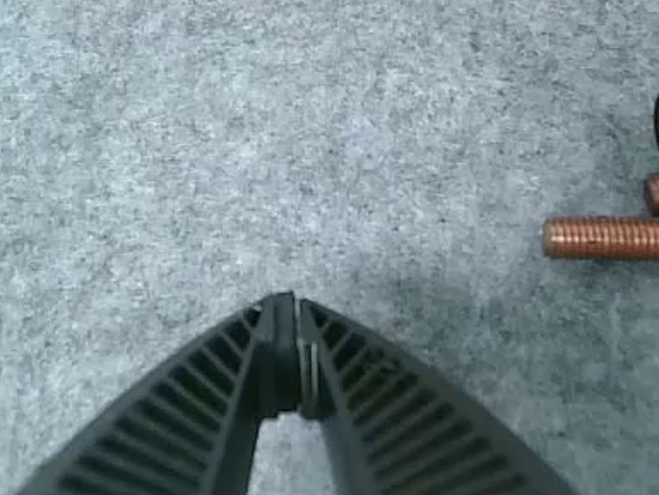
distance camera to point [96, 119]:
19.7 centimetres.
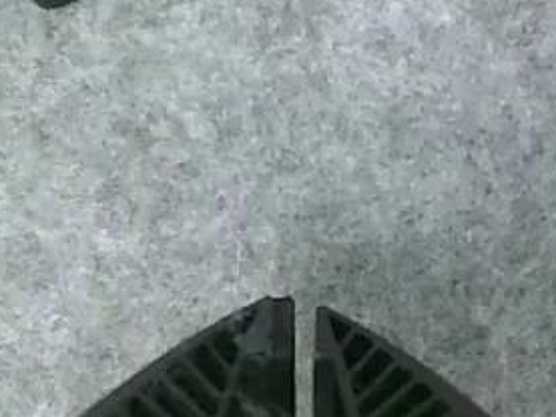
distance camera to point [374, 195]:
14.0 centimetres.
